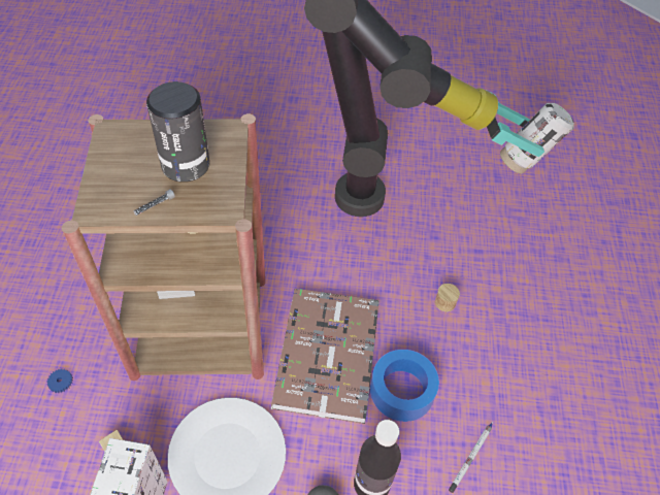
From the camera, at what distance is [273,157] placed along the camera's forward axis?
152.0 cm

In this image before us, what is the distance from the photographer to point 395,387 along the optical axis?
3.933 ft

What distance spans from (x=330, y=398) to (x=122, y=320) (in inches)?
14.76

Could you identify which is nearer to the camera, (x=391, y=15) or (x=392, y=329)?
(x=392, y=329)

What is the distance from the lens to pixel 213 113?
1.60 m

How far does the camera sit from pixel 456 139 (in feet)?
5.17

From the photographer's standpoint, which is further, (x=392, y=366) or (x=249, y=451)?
(x=392, y=366)

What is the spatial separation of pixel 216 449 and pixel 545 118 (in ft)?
2.66

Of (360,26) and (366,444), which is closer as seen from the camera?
(366,444)

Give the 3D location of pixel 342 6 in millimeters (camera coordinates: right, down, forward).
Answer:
(20, -371, 1035)

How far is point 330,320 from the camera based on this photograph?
1.25m

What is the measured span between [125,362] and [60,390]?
13.9 centimetres

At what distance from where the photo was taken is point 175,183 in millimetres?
893

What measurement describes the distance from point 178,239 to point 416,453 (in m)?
0.53

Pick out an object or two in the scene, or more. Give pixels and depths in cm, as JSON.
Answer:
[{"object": "book", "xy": [327, 356], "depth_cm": 120.4}, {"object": "cylinder", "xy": [447, 297], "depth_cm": 127.2}, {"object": "bolt", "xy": [149, 205], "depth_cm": 85.7}, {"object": "plate", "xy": [227, 450], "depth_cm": 111.2}]

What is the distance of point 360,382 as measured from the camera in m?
1.18

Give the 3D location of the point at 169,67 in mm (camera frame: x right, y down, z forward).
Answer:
(-407, -457, 1691)

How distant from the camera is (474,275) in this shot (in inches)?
53.13
